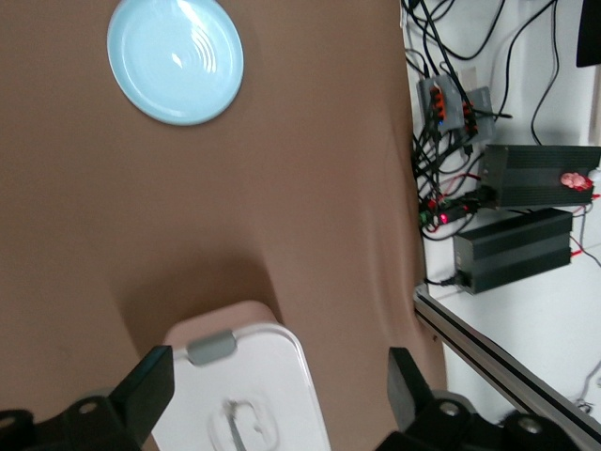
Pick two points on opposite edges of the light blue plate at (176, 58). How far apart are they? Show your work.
Real span: about 18.4 cm
Edge pixels: (110, 62), (242, 62)
Apparent span = 242 - 110 = 132 px
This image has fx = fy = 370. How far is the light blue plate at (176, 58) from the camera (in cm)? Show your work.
Depth = focal length * real span / apparent span = 370 * 18.4 / 132 = 51.6 cm
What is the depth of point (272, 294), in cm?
66.8
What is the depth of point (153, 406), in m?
0.13
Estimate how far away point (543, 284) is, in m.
0.85
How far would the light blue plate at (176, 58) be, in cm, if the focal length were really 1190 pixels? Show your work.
Depth = focal length * real span / apparent span = 1190 * 18.4 / 132 = 165.9 cm
